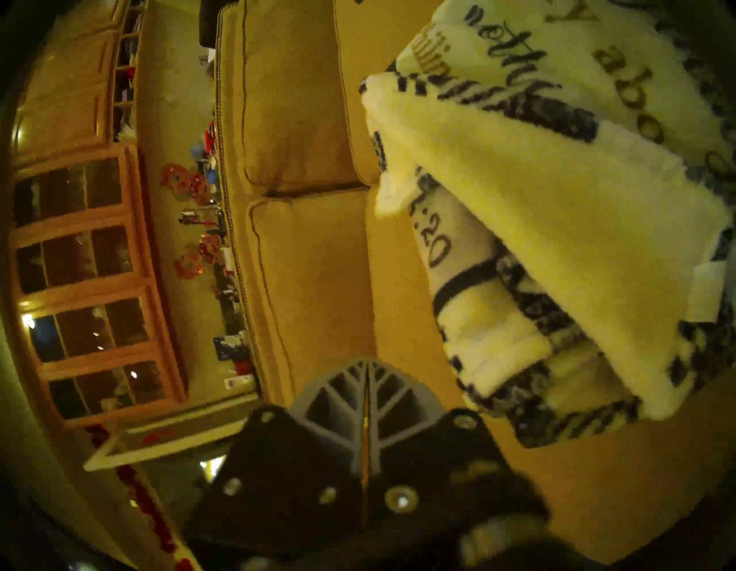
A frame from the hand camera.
Q1. What's the camera depth reading for the spot at pixel (296, 119)?
A1. ~60.7 cm

Q2. What's the distance from my viewpoint to the spot at pixel (229, 402)?
A2. ~214.7 cm

Q3. How far is the spot at pixel (94, 352) from where the picture was taken?
A3. ~144.8 cm

Q4. Give me the depth of the spot at pixel (246, 322).
A4. ~89.4 cm

Q5. Between the spot at pixel (186, 248) and the spot at pixel (229, 402), how far is it?
A5. ~125.6 cm

